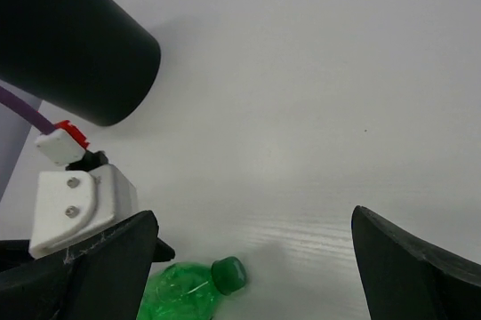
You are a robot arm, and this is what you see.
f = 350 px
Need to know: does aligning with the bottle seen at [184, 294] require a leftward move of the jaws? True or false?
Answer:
True.
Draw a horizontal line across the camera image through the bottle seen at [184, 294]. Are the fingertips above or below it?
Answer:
Above.
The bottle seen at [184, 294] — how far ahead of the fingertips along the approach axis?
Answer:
4.1 centimeters.
